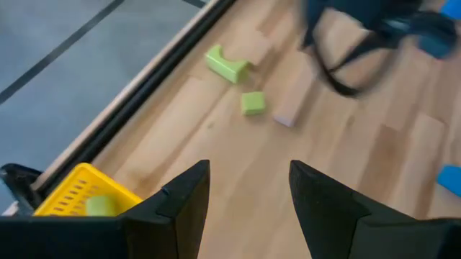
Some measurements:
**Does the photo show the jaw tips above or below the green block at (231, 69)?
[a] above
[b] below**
[b]

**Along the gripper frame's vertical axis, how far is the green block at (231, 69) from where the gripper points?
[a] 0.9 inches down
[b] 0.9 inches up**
[b]

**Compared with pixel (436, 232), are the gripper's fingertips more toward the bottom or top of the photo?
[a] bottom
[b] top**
[b]

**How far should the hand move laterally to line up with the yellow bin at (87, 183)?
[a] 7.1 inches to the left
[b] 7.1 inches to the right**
[a]

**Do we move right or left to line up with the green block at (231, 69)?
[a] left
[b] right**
[a]

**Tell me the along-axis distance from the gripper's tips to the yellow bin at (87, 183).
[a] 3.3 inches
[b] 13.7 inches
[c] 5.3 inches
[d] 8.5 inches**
[c]

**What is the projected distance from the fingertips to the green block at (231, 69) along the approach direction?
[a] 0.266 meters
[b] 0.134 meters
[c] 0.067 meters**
[a]

